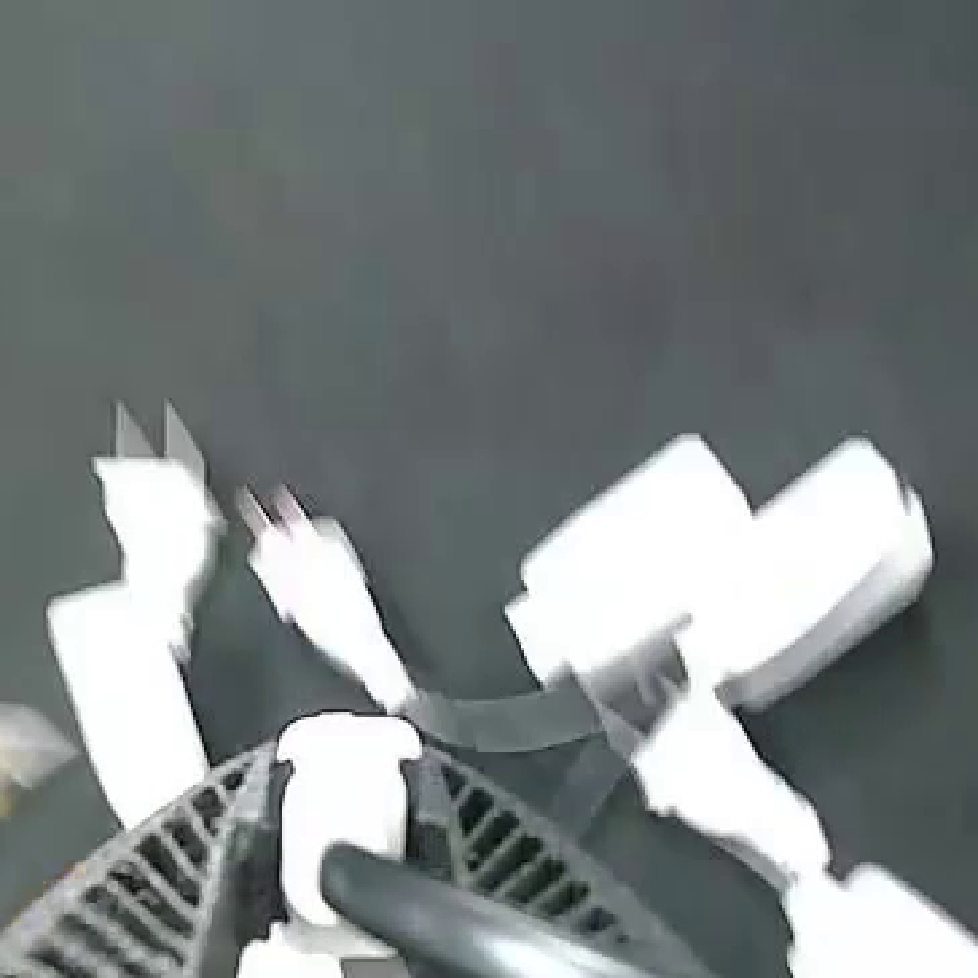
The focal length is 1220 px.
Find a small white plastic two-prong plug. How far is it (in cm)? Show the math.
Location: (307, 565)
Edges: (287, 619), (364, 575)
Size in the image = sqrt((364 - 287)^2 + (619 - 575)^2) = 89 px
True size: about 2.2 cm
Distance from the camera = focal length * true size / size in the image = 1220 * 2.2 / 89 = 30.2 cm
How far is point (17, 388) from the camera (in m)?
0.349
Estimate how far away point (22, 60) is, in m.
0.383
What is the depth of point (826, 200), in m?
0.311
